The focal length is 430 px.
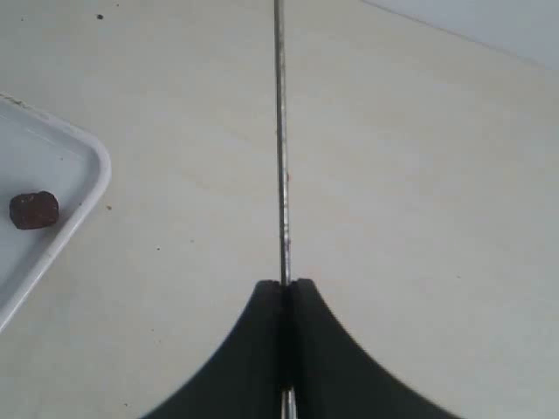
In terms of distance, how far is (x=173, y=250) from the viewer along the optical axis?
0.265 m

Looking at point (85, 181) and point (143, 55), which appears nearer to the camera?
point (85, 181)

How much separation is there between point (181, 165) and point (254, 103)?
70 mm

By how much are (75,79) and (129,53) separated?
4.3cm

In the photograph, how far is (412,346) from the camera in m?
0.248

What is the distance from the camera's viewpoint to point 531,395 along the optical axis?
0.786ft

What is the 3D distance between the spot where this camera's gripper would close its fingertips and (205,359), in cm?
14.2

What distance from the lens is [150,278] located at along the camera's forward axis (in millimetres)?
258

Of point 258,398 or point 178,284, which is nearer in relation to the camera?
point 258,398

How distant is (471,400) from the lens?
0.238 meters

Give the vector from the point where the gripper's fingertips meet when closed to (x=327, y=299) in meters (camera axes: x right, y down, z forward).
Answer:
(0.028, 0.030, 0.137)

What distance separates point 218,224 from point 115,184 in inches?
2.88

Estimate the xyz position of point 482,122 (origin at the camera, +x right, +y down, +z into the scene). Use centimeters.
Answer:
(14.6, -5.0, 31.0)

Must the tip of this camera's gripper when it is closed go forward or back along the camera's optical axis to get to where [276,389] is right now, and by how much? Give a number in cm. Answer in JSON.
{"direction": "back", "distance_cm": 4.5}

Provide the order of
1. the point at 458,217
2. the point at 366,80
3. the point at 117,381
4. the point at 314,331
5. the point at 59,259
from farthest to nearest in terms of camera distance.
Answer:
the point at 366,80
the point at 458,217
the point at 59,259
the point at 117,381
the point at 314,331

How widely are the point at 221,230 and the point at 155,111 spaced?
0.332 ft

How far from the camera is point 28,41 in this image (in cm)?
32.5

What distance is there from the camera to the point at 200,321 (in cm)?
25.0

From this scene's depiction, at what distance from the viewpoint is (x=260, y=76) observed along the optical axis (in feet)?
1.052

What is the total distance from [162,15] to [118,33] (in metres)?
0.037

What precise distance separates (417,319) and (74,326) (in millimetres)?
197

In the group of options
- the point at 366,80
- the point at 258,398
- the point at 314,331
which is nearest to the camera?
the point at 258,398

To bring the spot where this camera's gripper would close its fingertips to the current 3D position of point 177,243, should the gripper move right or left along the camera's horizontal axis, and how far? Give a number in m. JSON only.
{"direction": "left", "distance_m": 0.064}

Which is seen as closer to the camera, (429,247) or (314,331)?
(314,331)

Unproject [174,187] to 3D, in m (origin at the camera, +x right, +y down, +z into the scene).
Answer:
(-0.068, -0.003, 0.282)

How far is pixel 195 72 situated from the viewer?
12.59 inches

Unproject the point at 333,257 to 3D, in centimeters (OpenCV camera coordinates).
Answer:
(3.4, 4.0, 26.7)
